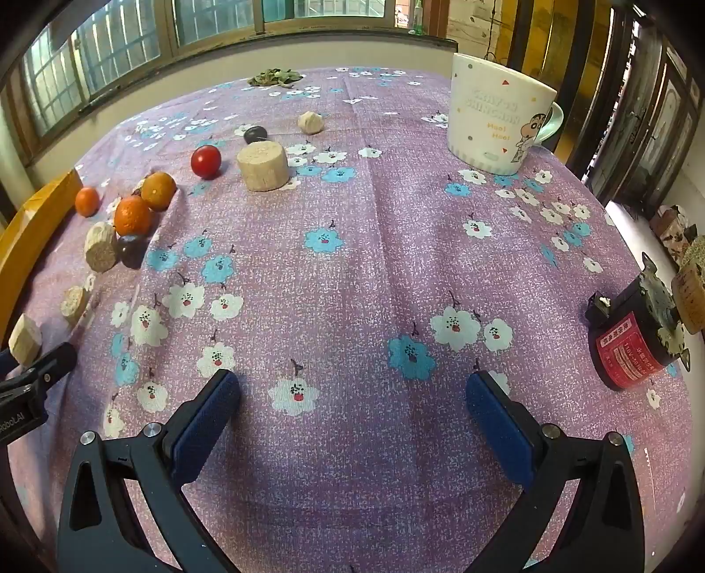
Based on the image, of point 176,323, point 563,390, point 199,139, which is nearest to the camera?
point 563,390

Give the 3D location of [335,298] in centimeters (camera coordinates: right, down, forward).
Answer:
(-0.8, 0.2, 13.5)

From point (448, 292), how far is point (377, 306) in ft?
0.129

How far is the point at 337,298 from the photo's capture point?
13.5cm

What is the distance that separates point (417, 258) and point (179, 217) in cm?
17.0

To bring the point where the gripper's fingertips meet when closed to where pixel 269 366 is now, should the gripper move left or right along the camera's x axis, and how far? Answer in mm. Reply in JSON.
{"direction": "left", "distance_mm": 38}

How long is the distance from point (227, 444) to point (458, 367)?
10.8 cm

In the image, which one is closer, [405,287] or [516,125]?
[405,287]

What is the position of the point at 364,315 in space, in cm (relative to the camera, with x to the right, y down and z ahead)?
(0.7, 1.0, 12.9)

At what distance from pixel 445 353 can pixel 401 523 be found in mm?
79

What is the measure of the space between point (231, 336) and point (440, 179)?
0.188 metres

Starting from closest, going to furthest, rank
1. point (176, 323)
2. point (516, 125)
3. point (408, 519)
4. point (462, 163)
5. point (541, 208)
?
point (408, 519), point (176, 323), point (516, 125), point (541, 208), point (462, 163)

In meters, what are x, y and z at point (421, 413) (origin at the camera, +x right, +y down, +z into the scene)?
(0.030, 0.050, 0.103)

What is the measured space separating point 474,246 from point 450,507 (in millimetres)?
144

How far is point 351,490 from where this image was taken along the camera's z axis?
8.4 cm

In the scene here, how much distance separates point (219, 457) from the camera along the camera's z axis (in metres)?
0.090

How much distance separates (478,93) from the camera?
155mm

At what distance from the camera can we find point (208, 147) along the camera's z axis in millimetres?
179

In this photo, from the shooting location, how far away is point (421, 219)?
0.167 metres

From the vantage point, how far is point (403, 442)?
0.315 feet

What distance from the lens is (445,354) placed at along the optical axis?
0.118 meters

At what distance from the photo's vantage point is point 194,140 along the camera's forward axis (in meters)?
0.257

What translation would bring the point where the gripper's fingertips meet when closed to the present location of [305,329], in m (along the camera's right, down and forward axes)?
(-0.022, -0.020, -0.004)

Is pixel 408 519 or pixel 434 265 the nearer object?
pixel 408 519

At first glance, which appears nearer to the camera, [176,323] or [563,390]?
[563,390]

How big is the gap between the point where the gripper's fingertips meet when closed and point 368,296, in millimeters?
37

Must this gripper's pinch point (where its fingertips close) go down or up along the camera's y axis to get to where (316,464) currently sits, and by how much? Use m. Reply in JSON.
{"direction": "down", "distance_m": 0.030}
